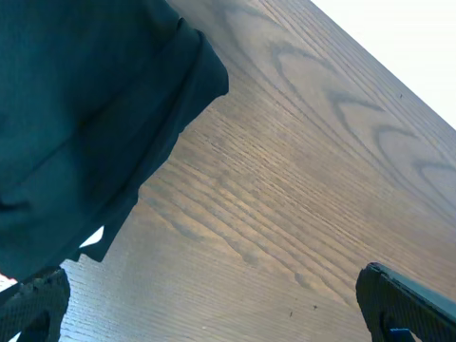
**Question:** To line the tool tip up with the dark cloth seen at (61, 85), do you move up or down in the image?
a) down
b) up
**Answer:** b

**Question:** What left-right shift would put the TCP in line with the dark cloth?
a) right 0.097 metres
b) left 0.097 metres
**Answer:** b

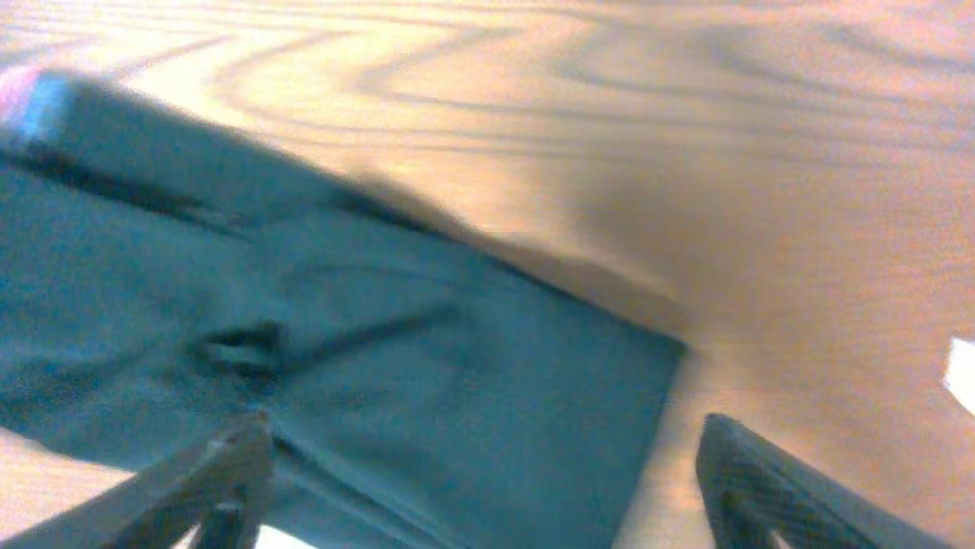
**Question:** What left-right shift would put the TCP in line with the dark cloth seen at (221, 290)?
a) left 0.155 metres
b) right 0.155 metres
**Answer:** a

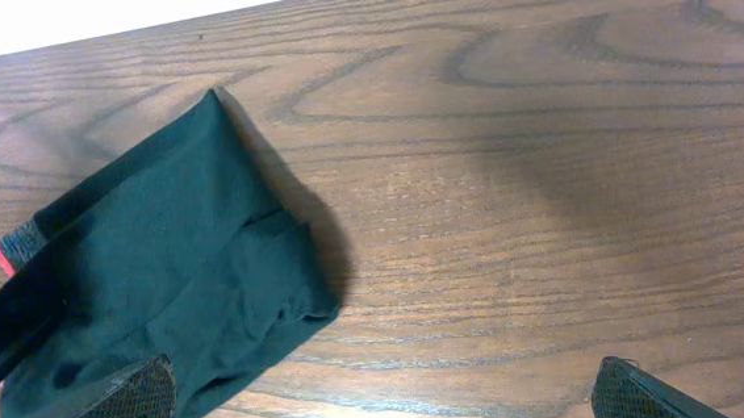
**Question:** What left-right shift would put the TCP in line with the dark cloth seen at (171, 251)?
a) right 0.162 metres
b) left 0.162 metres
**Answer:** b

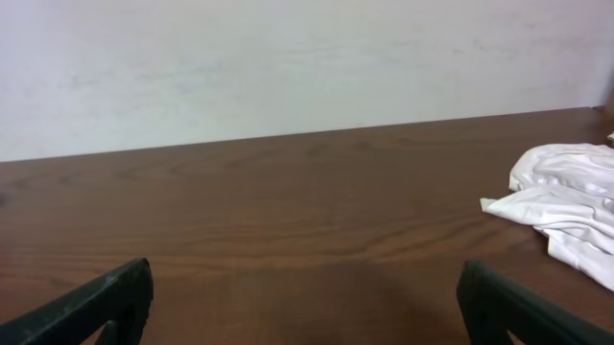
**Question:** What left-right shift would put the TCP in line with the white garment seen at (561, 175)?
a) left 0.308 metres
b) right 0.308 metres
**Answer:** b

